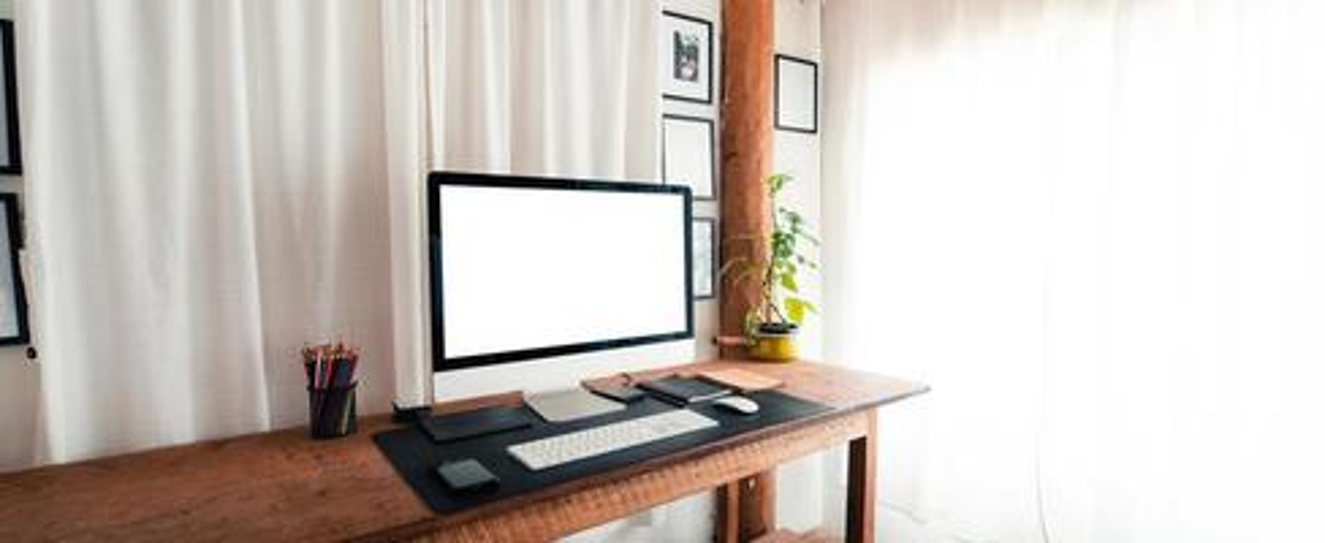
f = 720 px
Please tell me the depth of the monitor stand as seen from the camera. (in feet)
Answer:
approximately 5.3 ft
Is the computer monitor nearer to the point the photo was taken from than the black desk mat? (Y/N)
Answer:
N
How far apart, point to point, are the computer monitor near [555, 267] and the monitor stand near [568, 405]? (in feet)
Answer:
approximately 1.0 ft
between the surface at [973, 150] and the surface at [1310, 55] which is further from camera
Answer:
the surface at [973, 150]
